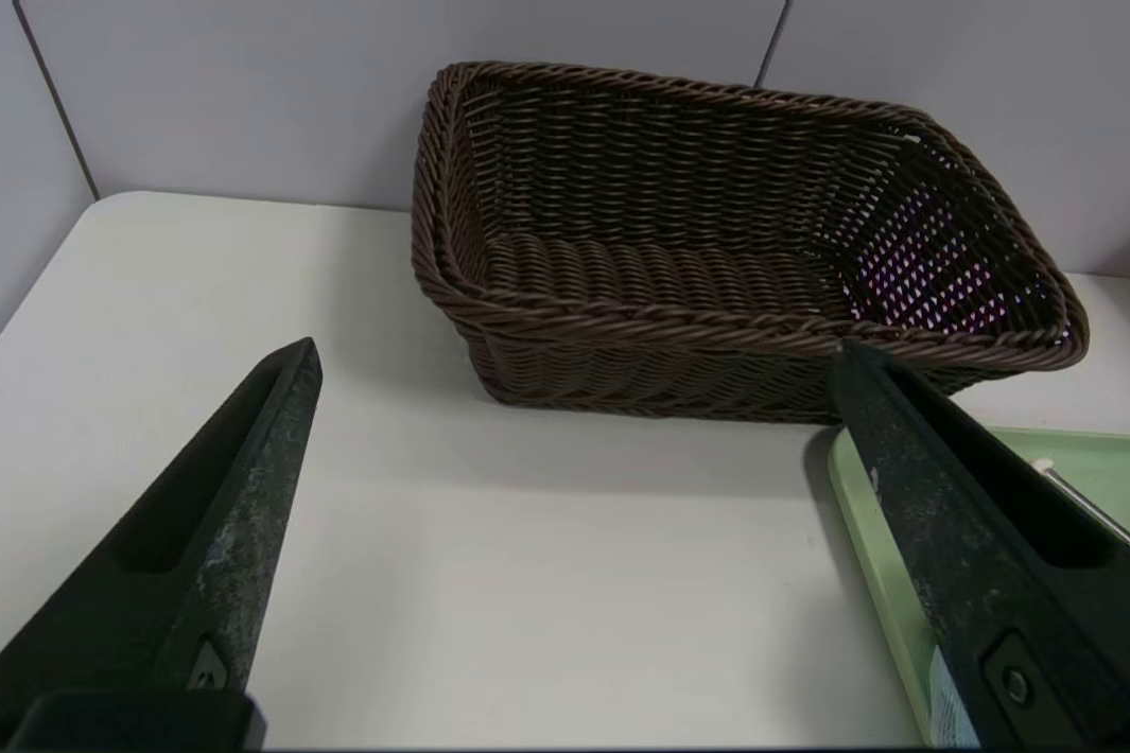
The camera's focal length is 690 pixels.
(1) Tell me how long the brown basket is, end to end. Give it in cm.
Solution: 29.4 cm.
